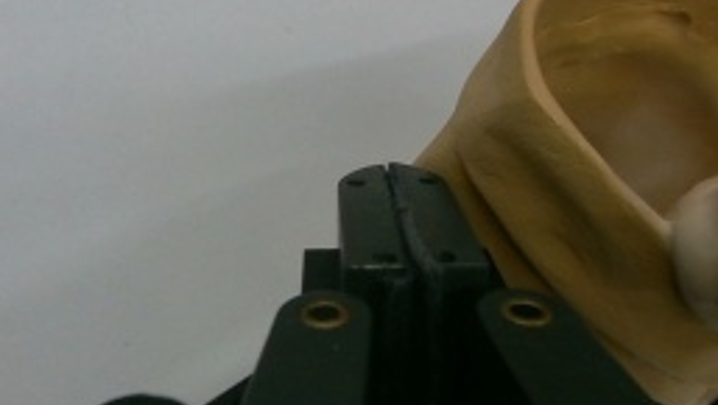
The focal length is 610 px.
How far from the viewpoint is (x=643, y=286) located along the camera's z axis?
8.3cm

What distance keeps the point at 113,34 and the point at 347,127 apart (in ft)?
0.236

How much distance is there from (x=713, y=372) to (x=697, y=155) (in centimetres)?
6.2

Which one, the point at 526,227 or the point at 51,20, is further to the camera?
the point at 51,20

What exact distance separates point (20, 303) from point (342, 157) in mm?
84

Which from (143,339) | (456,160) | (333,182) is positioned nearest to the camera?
(456,160)

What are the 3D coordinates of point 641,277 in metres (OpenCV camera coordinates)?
(0.038, 0.010, 0.083)

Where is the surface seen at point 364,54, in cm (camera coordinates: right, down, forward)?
(0.2, -4.6, 18.7)

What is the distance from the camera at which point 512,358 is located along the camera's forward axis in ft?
0.211

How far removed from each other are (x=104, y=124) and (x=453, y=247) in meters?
0.107

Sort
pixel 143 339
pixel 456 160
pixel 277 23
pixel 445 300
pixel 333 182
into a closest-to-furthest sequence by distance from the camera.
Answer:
pixel 445 300
pixel 456 160
pixel 143 339
pixel 333 182
pixel 277 23

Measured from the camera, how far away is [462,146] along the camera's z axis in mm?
97

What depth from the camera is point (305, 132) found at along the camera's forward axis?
0.544 feet

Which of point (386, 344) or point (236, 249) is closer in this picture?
point (386, 344)

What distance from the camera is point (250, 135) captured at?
0.528ft

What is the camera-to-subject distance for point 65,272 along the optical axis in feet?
0.427

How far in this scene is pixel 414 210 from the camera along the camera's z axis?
9.1 centimetres

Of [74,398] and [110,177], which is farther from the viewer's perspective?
[110,177]

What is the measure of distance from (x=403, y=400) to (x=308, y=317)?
2.1 centimetres

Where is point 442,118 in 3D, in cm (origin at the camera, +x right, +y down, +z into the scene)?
(2.5, -2.5, 18.0)

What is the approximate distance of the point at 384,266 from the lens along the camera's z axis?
0.080 meters

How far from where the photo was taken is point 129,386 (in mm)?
121
